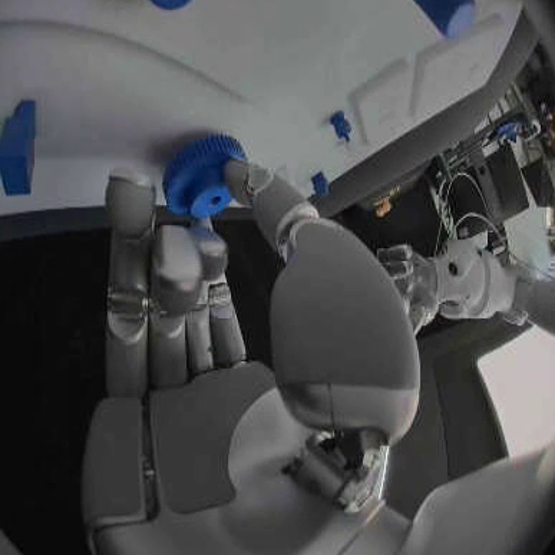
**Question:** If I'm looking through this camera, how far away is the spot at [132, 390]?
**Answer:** 6 centimetres

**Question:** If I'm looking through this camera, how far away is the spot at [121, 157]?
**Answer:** 8 centimetres

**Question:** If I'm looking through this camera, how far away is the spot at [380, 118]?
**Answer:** 15 centimetres

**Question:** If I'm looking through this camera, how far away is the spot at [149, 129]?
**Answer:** 8 centimetres

